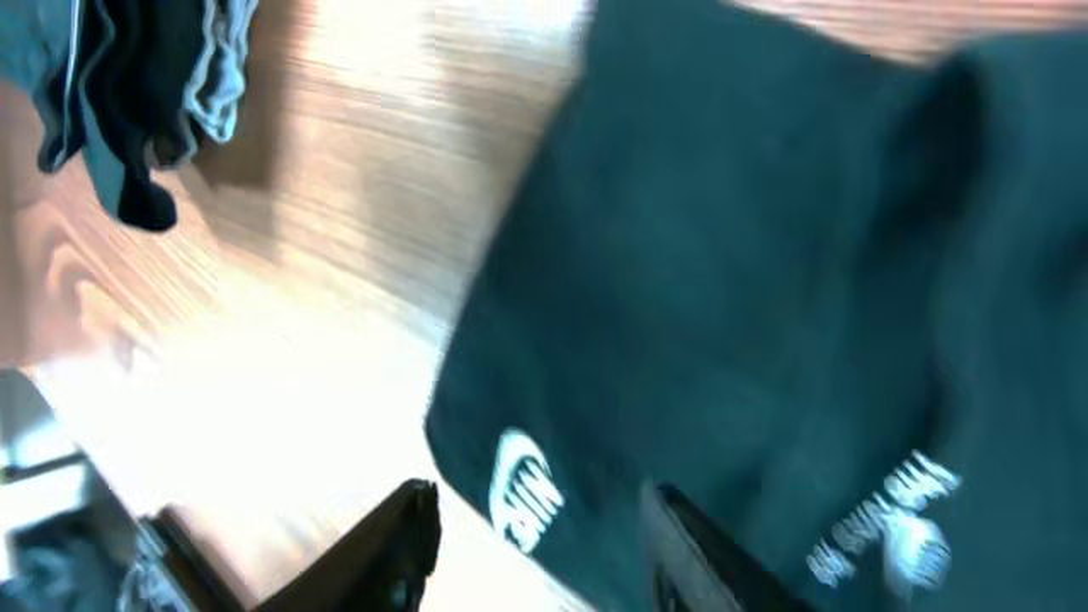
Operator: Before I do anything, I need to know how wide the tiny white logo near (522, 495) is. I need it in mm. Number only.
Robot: 25
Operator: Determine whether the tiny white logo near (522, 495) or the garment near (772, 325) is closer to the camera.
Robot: garment
